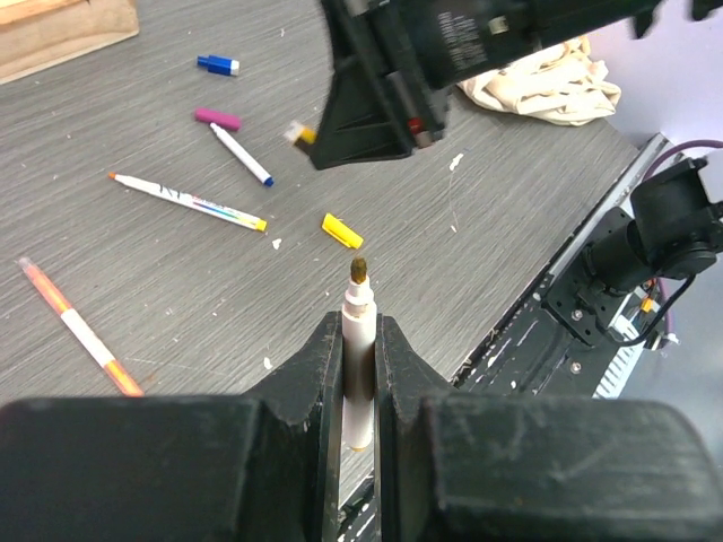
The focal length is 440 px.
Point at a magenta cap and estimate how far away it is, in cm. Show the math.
Position in the image: (205, 115)
Edges: (194, 112), (241, 126)
Size in the image = sqrt((241 - 194)**2 + (126 - 112)**2) = 49 px
True size ~ 4.4 cm
Depth = focal length * true size / size in the image = 440 * 4.4 / 49 = 39.5 cm
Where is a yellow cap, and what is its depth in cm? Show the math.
Position in the image: (332, 225)
Edges: (324, 220), (360, 246)
Size in the image = sqrt((360 - 324)**2 + (246 - 220)**2) = 44 px
True size ~ 4.0 cm
Depth = focal length * true size / size in the image = 440 * 4.0 / 44 = 40.0 cm
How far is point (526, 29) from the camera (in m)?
0.206
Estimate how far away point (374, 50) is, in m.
0.224
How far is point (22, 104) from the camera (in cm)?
37.2
